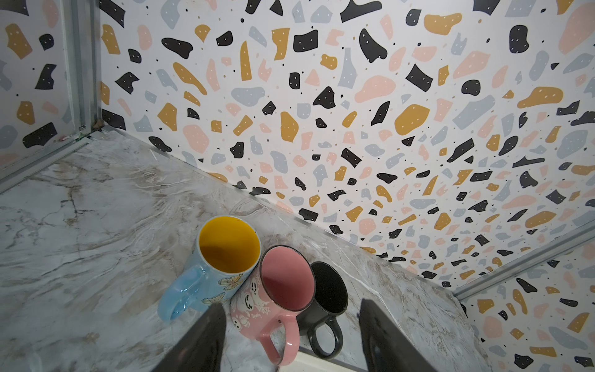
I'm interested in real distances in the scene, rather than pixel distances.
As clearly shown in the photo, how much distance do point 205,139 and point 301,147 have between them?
0.218 metres

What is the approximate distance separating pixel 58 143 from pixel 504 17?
80.3 cm

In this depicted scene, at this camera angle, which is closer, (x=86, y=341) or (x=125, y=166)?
(x=86, y=341)

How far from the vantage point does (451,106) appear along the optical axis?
0.416m

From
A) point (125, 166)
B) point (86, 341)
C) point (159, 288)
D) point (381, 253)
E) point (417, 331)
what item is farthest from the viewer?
point (381, 253)

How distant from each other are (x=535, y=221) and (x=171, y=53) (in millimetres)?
963

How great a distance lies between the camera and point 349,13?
33.5cm

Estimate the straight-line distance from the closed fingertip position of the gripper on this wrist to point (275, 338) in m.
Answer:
0.295

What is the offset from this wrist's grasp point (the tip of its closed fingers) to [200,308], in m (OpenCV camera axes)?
(-0.130, 0.097, 0.199)

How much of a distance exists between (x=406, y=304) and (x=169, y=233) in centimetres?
60.3

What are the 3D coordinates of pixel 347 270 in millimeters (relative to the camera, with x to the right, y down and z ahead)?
(136, 178, 532)

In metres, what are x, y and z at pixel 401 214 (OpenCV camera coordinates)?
(0.301, 0.049, 0.584)

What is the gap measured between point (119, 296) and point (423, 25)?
0.588m

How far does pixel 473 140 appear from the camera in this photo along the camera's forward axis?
0.454m

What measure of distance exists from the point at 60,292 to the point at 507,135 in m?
0.793

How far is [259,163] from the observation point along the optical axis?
0.504 metres

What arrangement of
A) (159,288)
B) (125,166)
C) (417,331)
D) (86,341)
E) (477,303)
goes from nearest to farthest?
(86,341)
(159,288)
(125,166)
(417,331)
(477,303)

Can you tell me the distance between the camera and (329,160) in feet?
1.619

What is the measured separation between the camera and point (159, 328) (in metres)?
0.271

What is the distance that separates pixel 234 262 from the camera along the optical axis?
33.0 centimetres

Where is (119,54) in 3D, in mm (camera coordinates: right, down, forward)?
(-314, -239, 376)

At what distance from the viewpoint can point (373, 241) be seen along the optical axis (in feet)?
2.137

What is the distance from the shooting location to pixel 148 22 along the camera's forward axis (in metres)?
0.347

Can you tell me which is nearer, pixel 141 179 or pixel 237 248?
pixel 237 248

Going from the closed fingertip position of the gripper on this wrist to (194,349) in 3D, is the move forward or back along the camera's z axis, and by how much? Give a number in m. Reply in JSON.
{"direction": "back", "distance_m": 0.027}

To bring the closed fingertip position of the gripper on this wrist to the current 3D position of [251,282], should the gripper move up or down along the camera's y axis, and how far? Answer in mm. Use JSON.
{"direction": "down", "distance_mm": 55}

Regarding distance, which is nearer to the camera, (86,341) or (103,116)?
(86,341)
